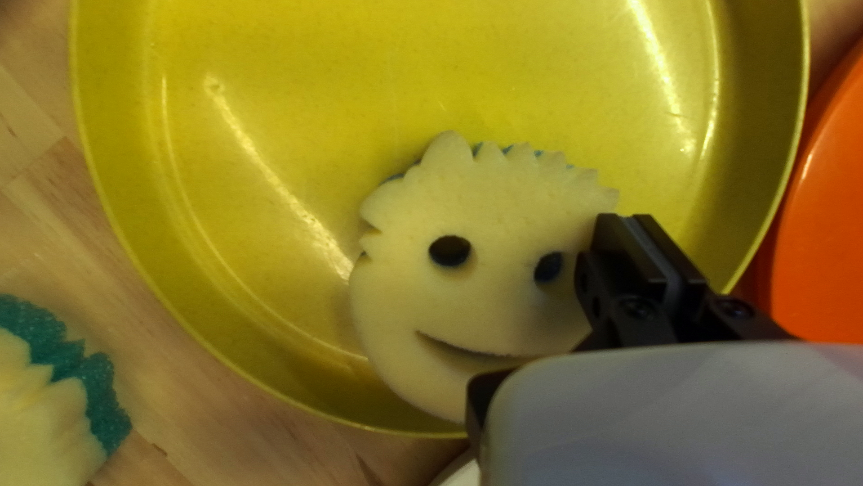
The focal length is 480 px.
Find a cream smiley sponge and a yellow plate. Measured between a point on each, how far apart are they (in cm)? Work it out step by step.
Cream smiley sponge: at (465, 308), depth: about 16.7 cm
Yellow plate: at (259, 103), depth: about 18.2 cm
Gap across the image: about 10.8 cm
Depth gap = 18.2 - 16.7 = 1.5 cm
Distance = sqrt(gap across the image^2 + depth gap^2) = sqrt(10.8^2 + 1.5^2) = 10.9 cm
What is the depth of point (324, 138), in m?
0.187
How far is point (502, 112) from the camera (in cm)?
18.8
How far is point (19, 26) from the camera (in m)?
0.174
